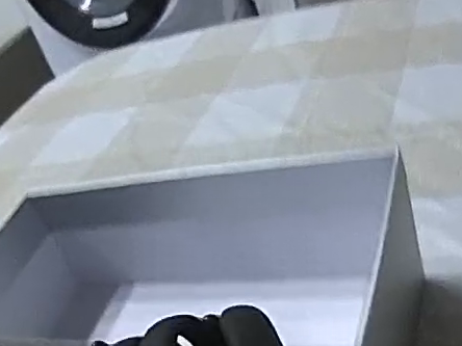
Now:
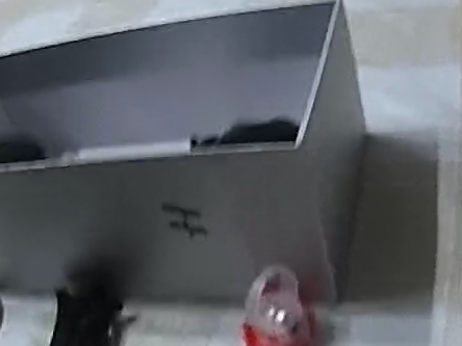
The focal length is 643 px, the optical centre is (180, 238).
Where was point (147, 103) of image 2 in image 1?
[201, 246]
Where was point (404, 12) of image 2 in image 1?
[459, 127]
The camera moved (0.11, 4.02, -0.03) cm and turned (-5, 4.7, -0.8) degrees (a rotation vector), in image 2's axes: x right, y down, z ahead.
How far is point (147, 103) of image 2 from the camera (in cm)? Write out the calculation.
Match in image 1: (201, 246)
Lens distortion: small
With the camera's turn undone = (201, 246) rotated by (5, -4.7, 0.8) degrees = (148, 190)
Parallax in y = 190 − 103 = 87 px
Pixels from centre = 190 − 238 = -48 px
Depth = (focal length × move down − pixels from centre × move ahead) / parallax = (643 × 4.02 − (-48) × (-0.03)) / 87 = (2584.86 − 1.44) / 87 = 2583.42 / 87 = 29.7 cm
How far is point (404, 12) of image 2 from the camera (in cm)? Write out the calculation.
Match in image 1: (459, 127)
Lens distortion: too large to triangulate
Depth ≈ 33.4 cm
